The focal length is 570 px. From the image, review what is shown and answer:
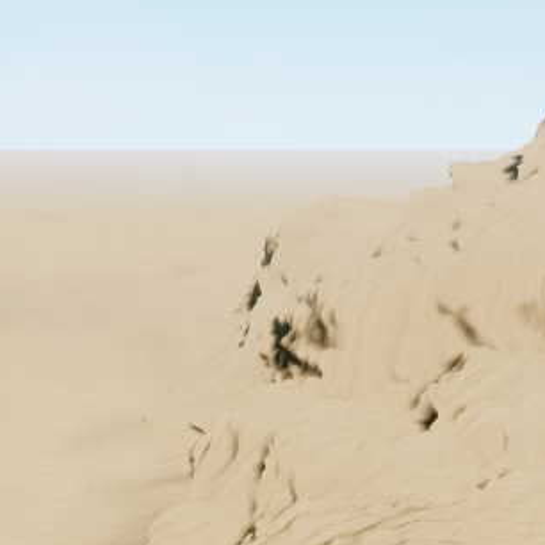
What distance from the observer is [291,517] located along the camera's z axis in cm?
1654

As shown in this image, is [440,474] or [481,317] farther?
[481,317]

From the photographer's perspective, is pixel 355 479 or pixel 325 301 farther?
pixel 325 301

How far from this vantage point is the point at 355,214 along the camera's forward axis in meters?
59.5

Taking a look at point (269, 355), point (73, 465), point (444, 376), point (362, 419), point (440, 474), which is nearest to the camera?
point (440, 474)

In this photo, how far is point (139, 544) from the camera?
89.3ft

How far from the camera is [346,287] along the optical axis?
101 ft

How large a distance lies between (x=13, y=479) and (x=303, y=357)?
19.7 m

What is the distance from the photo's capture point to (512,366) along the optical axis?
2429cm

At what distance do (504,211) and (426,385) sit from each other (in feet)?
28.6

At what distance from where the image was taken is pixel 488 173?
134 ft

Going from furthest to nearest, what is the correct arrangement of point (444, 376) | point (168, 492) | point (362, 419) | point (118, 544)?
point (168, 492)
point (118, 544)
point (444, 376)
point (362, 419)

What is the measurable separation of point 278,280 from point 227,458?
3191 cm

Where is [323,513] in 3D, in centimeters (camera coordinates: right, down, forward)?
(149, 716, 1606)

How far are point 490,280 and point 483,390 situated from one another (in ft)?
16.8

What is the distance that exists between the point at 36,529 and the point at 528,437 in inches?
1010

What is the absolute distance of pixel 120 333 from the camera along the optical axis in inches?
2364

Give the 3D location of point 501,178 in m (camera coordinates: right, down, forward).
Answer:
(14.55, -5.59, 39.71)

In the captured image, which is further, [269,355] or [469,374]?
[269,355]

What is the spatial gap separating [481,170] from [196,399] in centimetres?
2546

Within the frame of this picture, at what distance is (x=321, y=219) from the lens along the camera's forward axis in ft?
195

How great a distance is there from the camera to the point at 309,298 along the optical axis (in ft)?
119

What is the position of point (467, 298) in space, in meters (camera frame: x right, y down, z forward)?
(8.66, 1.39, 26.63)
